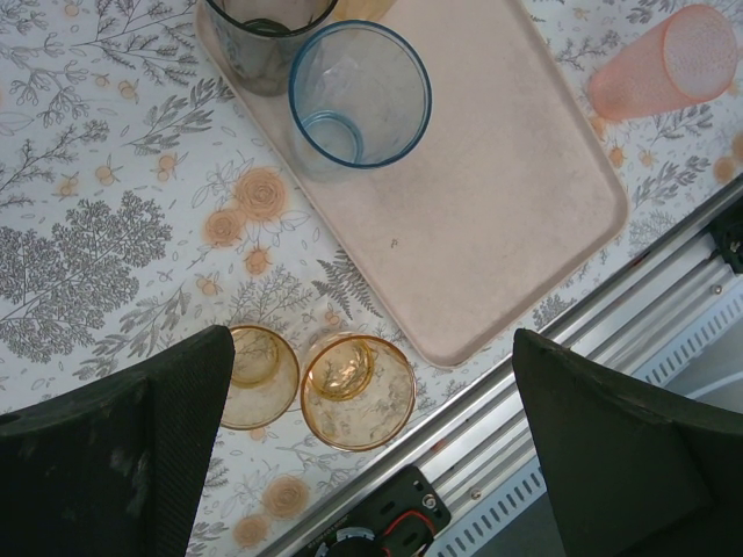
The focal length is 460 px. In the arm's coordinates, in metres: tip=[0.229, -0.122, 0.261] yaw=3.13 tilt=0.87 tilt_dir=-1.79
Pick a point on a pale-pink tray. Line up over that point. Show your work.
Pale-pink tray: pixel (499, 222)
Going straight down, the gripper lands at: (307, 294)
Offset right in the image ≈ 0.183 m
Offset up in the image ≈ 0.065 m
Image right, in the arm's axes = (cos(yaw), sin(yaw)) = (cos(3.13), sin(3.13)) = (-1.000, 0.012)
Image up, in the arm's axes = (-sin(yaw), cos(yaw)) = (-0.012, -1.000)
Move = offset right * image right + offset up * image up = 0.183 * (-1.000, 0.012) + 0.065 * (-0.012, -1.000) = (-0.184, -0.063) m
Target = tip + move = (0.229, -0.122) + (-0.184, -0.063) = (0.045, -0.185) m
Length of the move = sqrt((-0.184)^2 + (-0.063)^2) = 0.194 m
Already lined up (within 0.02 m)? 0.194 >= 0.02, so no
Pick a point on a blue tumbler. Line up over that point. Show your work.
Blue tumbler: pixel (358, 94)
Going straight down, the gripper lands at: (307, 294)
Offset right in the image ≈ 0.035 m
Offset up in the image ≈ 0.155 m
Image right, in the arm's axes = (cos(yaw), sin(yaw)) = (cos(3.13), sin(3.13)) = (-1.000, 0.012)
Image up, in the arm's axes = (-sin(yaw), cos(yaw)) = (-0.012, -1.000)
Move = offset right * image right + offset up * image up = 0.035 * (-1.000, 0.012) + 0.155 * (-0.012, -1.000) = (-0.037, -0.155) m
Target = tip + move = (0.229, -0.122) + (-0.037, -0.155) = (0.192, -0.277) m
Length of the move = sqrt((-0.037)^2 + (-0.155)^2) = 0.159 m
Already lined up (within 0.02 m)? 0.159 >= 0.02, so no
